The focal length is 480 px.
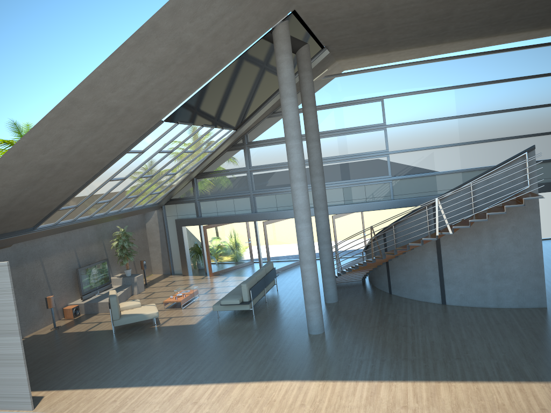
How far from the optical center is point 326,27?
11795mm

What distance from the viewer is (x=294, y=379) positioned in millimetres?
8646

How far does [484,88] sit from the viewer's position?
51.1 ft

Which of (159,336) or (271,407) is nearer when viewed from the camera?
(271,407)

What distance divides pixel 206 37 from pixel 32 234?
7320mm

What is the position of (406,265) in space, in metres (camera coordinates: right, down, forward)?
(3.41, 1.55, 12.42)

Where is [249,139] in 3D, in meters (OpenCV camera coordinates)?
(-0.93, -2.46, 17.36)

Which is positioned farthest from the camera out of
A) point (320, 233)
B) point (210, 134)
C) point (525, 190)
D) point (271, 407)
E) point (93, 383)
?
point (210, 134)

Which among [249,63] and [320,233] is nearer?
[249,63]

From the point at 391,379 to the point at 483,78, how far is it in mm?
11342

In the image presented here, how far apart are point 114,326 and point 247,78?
7.27 meters

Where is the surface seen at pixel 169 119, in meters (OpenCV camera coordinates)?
(-2.51, -2.06, 11.32)

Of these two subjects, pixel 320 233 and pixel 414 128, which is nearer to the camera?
pixel 320 233

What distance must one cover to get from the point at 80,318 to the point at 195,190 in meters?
6.30

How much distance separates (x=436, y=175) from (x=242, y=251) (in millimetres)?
8056

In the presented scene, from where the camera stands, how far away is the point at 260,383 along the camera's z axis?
864 cm

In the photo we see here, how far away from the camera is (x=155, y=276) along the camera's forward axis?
64.2 ft

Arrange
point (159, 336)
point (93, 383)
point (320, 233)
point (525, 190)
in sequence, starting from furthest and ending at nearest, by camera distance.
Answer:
point (320, 233) → point (159, 336) → point (525, 190) → point (93, 383)

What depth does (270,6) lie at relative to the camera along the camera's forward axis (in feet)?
30.4

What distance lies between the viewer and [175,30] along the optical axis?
7942 mm

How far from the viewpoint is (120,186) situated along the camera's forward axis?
13.7 meters

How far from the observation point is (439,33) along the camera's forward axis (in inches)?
545

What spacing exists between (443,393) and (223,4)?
288 inches
